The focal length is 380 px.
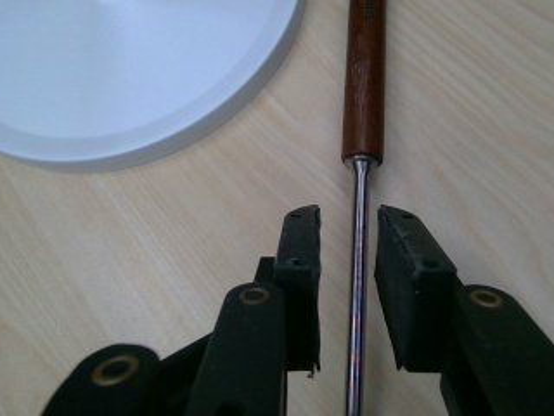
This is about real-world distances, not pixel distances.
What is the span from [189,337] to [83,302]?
51mm

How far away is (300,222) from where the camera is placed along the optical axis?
0.091 metres

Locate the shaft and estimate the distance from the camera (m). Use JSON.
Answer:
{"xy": [359, 260], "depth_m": 0.132}

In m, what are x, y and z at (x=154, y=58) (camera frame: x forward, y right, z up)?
(0.192, -0.060, 0.074)

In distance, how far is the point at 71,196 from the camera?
0.187 metres

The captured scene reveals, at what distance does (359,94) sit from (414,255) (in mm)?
103

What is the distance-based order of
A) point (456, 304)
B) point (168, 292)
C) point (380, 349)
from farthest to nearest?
point (168, 292) → point (380, 349) → point (456, 304)

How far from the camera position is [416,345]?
73 mm

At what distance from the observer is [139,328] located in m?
0.163

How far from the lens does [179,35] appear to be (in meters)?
0.193

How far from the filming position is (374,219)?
158 mm

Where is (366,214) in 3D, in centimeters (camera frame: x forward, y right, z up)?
(14.2, 3.4, -0.2)

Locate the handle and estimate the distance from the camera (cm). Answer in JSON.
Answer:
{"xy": [366, 78], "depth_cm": 16.0}

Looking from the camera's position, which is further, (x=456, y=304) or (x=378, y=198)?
(x=378, y=198)

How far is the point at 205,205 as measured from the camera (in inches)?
6.86

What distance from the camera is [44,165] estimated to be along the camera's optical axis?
0.188 m

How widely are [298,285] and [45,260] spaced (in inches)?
5.99

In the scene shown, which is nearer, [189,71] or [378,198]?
[378,198]

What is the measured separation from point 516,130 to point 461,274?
7.1 cm
